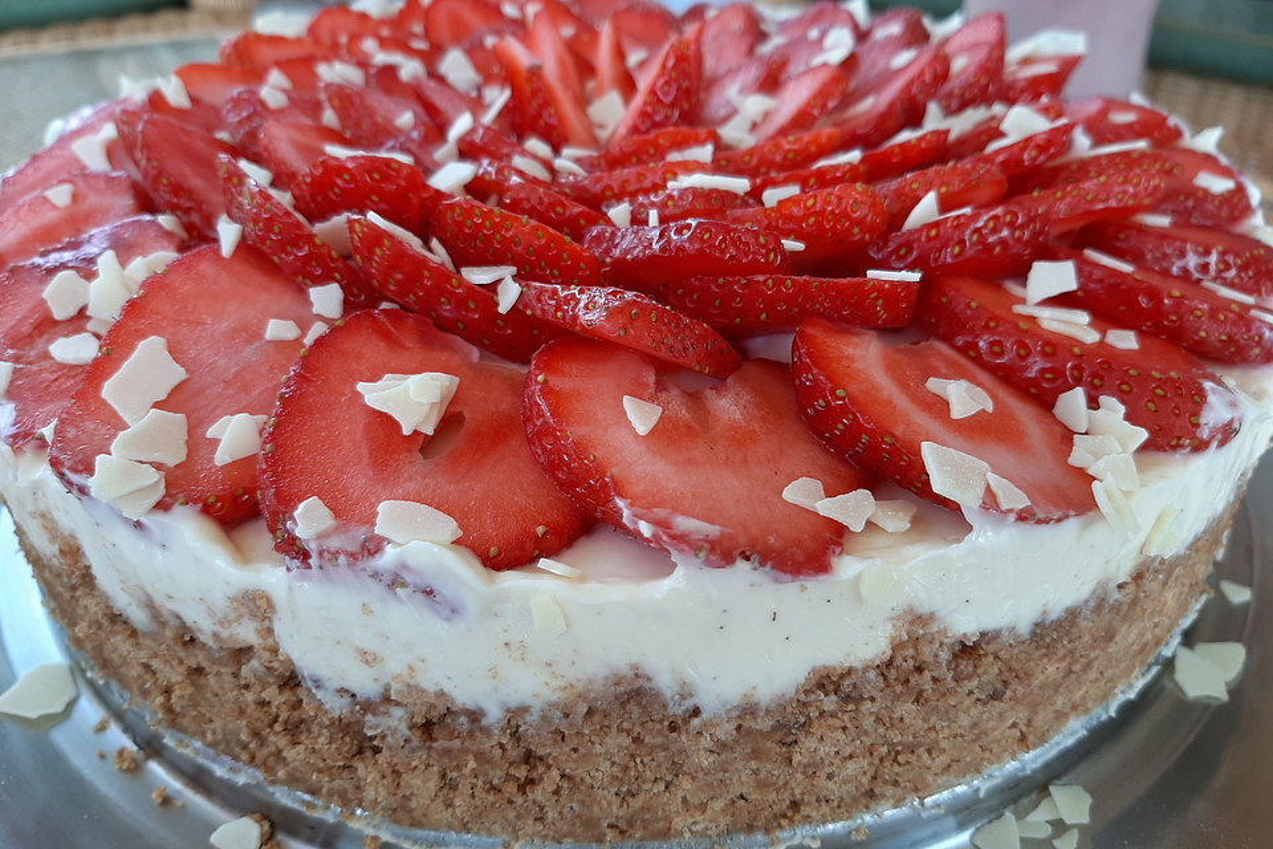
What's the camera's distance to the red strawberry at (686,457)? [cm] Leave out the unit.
19.3
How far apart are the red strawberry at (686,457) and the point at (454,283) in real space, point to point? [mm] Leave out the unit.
41
